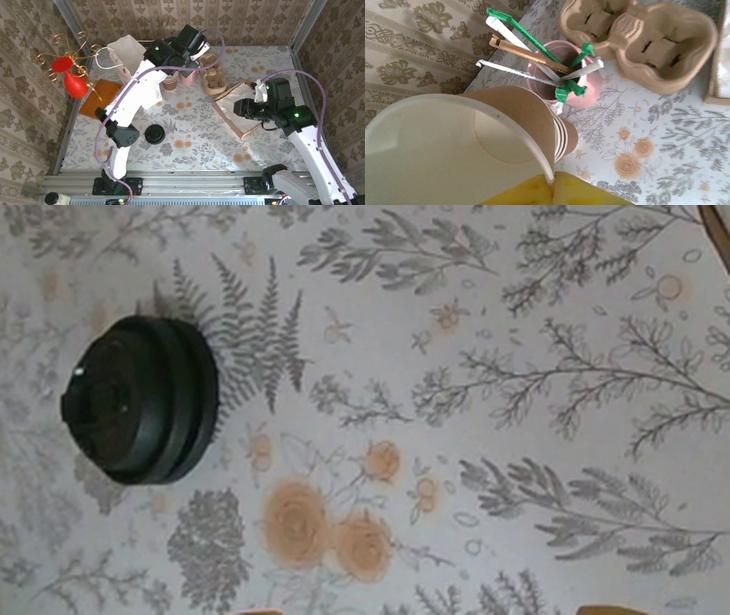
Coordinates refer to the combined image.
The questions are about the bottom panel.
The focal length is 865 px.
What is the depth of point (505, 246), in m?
0.36
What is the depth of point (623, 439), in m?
0.32
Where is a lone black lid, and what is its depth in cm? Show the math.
Location: (140, 400)
Edge pixels: (140, 316), (140, 484)
Size in pixels = 484 − 316 = 168 px
True size ≈ 8.6 cm
Depth = focal length × true size ÷ size in pixels = 865 × 8.6 ÷ 168 = 44.3 cm
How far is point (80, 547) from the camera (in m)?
0.49
